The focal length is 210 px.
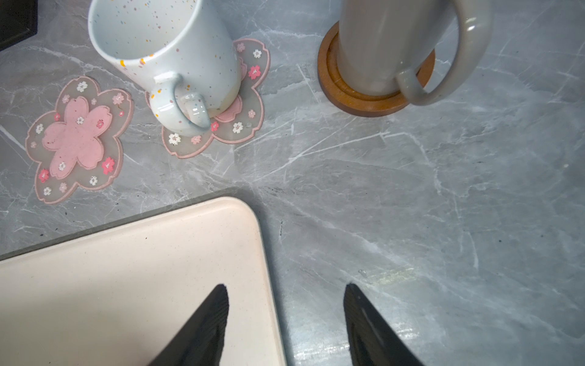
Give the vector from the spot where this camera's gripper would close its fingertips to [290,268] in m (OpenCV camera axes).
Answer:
(0.005, 0.028, 0.094)

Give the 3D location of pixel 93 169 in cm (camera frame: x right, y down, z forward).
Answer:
(-22.7, -0.8, 24.3)

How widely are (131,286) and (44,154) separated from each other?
0.206 metres

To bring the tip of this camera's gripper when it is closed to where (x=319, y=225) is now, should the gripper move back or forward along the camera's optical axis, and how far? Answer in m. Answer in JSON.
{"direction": "forward", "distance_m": 0.097}

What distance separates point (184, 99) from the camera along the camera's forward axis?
0.559 feet

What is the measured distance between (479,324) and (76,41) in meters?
0.547

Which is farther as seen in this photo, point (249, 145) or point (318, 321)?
point (249, 145)

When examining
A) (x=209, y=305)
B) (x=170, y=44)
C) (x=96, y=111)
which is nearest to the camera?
(x=209, y=305)

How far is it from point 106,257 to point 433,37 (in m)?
0.343

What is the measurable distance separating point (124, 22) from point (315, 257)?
0.250 m

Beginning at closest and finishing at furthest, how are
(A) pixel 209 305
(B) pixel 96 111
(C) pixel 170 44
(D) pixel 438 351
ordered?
(A) pixel 209 305 → (C) pixel 170 44 → (D) pixel 438 351 → (B) pixel 96 111

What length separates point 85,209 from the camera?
0.775ft

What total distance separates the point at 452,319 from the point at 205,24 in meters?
0.279

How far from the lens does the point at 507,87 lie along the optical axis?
18.8cm

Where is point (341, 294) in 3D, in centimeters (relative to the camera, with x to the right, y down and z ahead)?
(4.8, 9.5, 17.8)

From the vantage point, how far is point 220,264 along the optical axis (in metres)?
0.197

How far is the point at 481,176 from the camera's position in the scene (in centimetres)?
17.7

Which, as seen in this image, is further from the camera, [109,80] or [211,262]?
[109,80]

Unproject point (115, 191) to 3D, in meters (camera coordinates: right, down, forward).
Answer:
(-0.193, 0.015, 0.234)

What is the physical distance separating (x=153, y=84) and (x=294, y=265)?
180 mm

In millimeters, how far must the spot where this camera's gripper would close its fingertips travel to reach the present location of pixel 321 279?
100

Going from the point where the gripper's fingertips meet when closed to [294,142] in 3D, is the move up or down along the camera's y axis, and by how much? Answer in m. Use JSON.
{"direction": "up", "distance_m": 0.084}

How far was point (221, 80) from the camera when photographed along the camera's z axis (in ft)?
0.594

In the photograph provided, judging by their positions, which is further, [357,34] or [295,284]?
[295,284]

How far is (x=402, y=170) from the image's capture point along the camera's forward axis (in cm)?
18.9

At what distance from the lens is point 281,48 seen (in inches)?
9.20

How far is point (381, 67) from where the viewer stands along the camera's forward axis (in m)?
0.161
